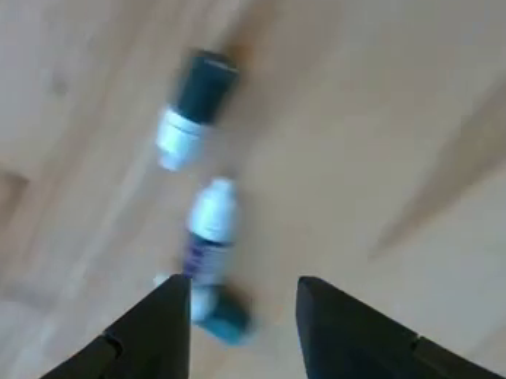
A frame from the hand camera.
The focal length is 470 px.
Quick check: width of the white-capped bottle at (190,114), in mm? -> 17 millimeters.
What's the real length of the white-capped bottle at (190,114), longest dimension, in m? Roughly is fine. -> 0.05 meters.
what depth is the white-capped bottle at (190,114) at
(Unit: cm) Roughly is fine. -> 18 centimeters.
